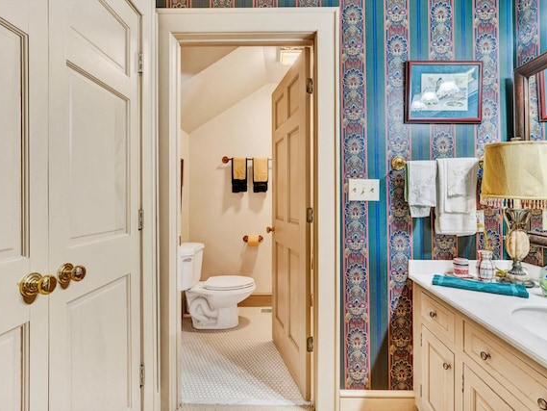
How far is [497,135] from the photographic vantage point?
1.68m

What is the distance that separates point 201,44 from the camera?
1.78 metres

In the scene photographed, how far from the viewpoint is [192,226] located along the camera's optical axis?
11.3ft

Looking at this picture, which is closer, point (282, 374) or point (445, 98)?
point (445, 98)

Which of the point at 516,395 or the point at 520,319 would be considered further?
the point at 520,319

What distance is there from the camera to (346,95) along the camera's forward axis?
5.58 feet

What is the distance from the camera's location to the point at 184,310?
10.7 feet

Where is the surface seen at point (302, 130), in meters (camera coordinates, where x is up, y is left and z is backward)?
(0.41, -0.16, -1.85)

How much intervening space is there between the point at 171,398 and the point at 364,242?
50.4 inches

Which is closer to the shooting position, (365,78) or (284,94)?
(365,78)

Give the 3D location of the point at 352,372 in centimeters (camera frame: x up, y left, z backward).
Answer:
(-85, -41, -171)

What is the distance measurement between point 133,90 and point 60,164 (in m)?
0.57

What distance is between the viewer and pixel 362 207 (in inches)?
67.0

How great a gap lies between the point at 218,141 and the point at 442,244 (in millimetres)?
2363

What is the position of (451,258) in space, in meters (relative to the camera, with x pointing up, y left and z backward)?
(-0.27, -0.91, -1.69)

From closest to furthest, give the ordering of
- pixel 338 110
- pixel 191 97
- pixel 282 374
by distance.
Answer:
pixel 338 110, pixel 282 374, pixel 191 97

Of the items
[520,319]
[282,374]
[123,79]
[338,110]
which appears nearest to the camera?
[520,319]

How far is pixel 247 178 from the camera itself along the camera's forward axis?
3.40 m

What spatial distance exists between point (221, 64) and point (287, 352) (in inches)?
84.0

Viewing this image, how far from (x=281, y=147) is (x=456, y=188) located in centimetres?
111

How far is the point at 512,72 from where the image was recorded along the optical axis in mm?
1661

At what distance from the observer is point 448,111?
5.50ft

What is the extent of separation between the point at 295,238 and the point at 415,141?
0.83 metres
